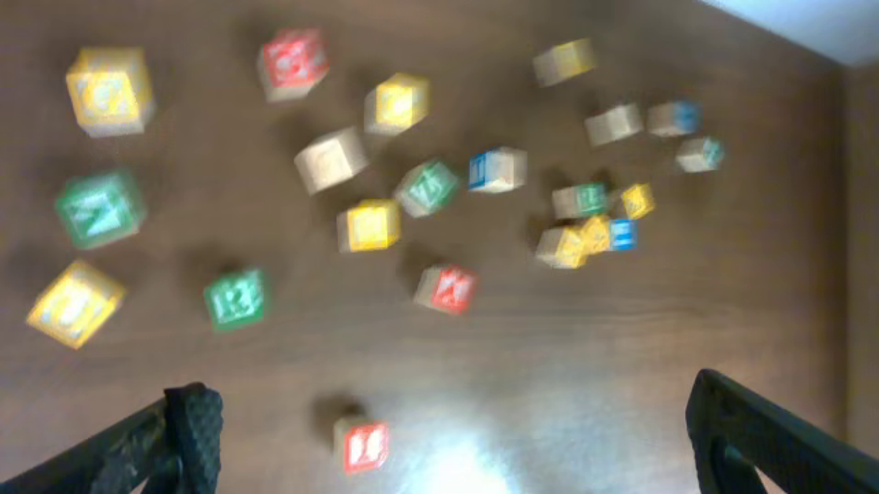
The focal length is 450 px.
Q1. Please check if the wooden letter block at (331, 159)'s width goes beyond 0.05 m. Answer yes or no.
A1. No.

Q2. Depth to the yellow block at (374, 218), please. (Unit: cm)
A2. About 33.9 cm.

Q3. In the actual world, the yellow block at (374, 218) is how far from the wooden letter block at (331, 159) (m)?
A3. About 0.053 m.

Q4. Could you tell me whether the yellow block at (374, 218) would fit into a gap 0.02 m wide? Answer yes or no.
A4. No.

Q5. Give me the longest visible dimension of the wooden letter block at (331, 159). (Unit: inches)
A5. About 2.2 in.

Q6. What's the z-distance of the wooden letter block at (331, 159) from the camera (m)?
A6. About 0.324 m.

